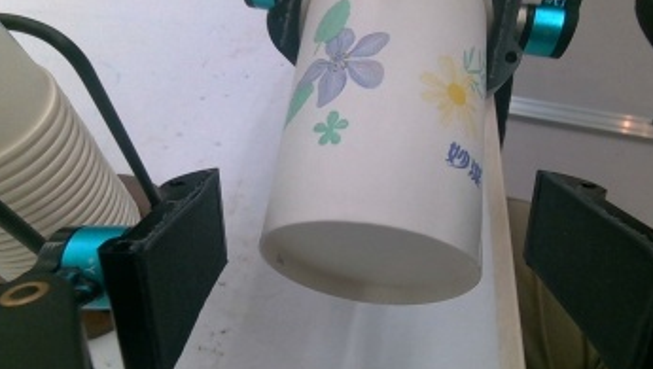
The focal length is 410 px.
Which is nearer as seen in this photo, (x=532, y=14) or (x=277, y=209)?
(x=277, y=209)

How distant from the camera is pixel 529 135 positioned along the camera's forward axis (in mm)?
1064

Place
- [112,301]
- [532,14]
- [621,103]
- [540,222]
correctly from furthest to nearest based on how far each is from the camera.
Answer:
[621,103], [532,14], [540,222], [112,301]

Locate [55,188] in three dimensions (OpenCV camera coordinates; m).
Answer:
(-0.115, 0.002, 0.177)

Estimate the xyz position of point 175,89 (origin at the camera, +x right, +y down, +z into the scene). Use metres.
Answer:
(-0.125, -0.079, 0.346)

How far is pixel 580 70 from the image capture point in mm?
1202

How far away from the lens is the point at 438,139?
0.298 ft

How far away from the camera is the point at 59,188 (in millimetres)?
178

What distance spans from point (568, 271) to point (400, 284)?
0.129 ft

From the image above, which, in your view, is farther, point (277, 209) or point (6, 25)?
point (6, 25)

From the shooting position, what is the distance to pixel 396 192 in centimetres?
8.4

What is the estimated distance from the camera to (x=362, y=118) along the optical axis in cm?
9.1

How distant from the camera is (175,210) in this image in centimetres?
8.2

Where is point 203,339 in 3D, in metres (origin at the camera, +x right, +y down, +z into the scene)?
(-0.065, 0.082, 0.217)

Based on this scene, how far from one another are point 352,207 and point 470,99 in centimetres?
4.4

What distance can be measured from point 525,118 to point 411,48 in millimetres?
1133

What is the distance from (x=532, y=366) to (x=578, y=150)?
0.88m

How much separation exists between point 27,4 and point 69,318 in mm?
513

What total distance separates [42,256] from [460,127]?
0.09m

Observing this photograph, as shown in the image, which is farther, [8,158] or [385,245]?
[8,158]

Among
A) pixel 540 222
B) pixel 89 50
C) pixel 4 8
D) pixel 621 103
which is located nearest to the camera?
pixel 540 222

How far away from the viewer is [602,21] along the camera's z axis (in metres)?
1.33

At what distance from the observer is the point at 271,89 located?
34.2cm
